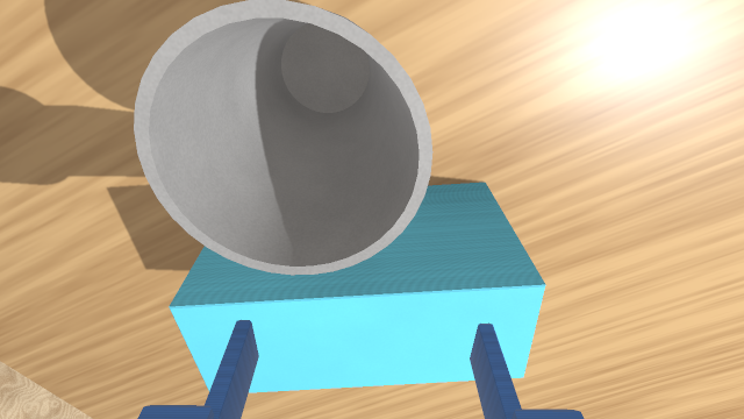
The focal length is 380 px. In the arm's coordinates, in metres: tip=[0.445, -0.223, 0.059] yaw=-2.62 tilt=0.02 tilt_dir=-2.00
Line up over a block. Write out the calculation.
Block: pixel (376, 304)
Going straight down, the gripper lands at: (364, 171)
Offset right in the picture ≈ 0.005 m
Offset up in the picture ≈ -0.014 m
Picture right, in the arm's axes = (cos(yaw), sin(yaw)) = (cos(-2.62), sin(-2.62)) = (-0.867, -0.498)
Picture up, in the arm's axes = (-sin(yaw), cos(yaw)) = (0.498, -0.867)
Move = offset right × picture right + offset up × picture up = 0.005 × (-0.867, -0.498) + (-0.014) × (0.498, -0.867) = (-0.011, 0.010) m
New position = tip + move = (0.445, -0.223) + (-0.011, 0.010) = (0.434, -0.213) m
Length of the move = √((-0.011)² + 0.010²) = 0.015 m
Lined up to begin with (within 0.02 m)? 0.015 < 0.02, so yes
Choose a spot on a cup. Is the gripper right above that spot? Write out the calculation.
Cup: pixel (283, 136)
Going straight down, the gripper lands at: (364, 171)
Offset right in the picture ≈ -0.033 m
Offset up in the picture ≈ 0.035 m
Picture right, in the arm's axes = (cos(yaw), sin(yaw)) = (cos(-2.62), sin(-2.62)) = (-0.867, -0.498)
Picture up, in the arm's axes = (-sin(yaw), cos(yaw)) = (0.498, -0.867)
Move = offset right × picture right + offset up × picture up = -0.033 × (-0.867, -0.498) + 0.035 × (0.498, -0.867) = (0.046, -0.014) m
New position = tip + move = (0.445, -0.223) + (0.046, -0.014) = (0.491, -0.237) m
Length of the move = √(0.046² + (-0.014)²) = 0.048 m
Lined up (within 0.02 m)? 0.048 ≥ 0.02, so no
